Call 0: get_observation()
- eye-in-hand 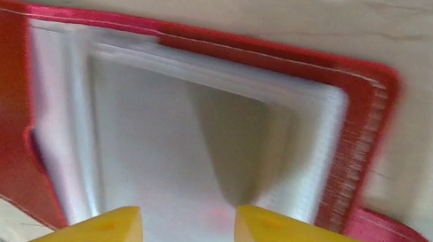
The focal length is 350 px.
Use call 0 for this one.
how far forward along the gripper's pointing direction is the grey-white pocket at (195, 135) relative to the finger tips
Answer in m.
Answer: 0.010 m
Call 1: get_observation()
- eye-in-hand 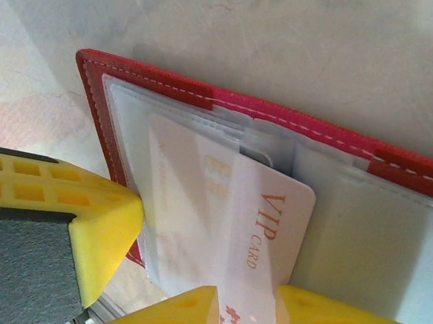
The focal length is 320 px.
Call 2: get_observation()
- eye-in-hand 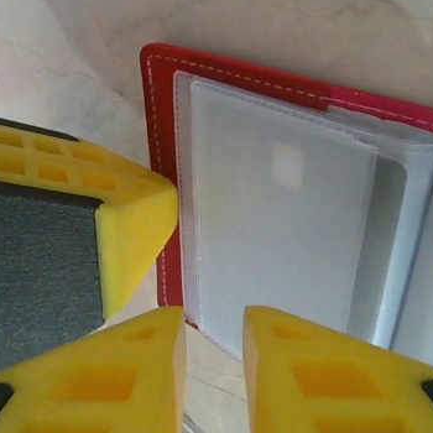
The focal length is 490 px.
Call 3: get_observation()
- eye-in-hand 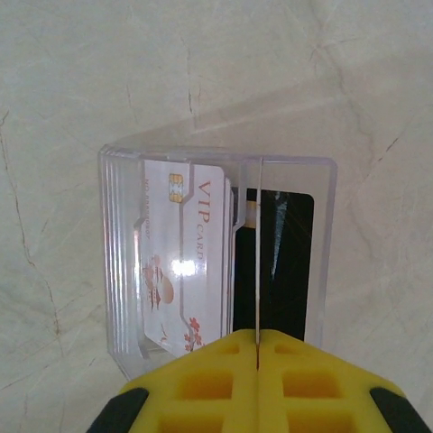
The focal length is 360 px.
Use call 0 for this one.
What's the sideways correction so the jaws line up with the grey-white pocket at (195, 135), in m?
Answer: 0.002 m right
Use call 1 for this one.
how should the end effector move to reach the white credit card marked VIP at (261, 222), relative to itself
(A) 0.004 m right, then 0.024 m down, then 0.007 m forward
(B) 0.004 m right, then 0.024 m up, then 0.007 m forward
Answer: B
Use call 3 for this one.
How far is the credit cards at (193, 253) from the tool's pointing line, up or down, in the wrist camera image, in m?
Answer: 0.006 m up
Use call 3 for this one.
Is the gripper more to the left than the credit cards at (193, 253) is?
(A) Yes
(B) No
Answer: B
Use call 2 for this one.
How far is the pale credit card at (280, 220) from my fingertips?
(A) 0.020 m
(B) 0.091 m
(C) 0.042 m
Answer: C
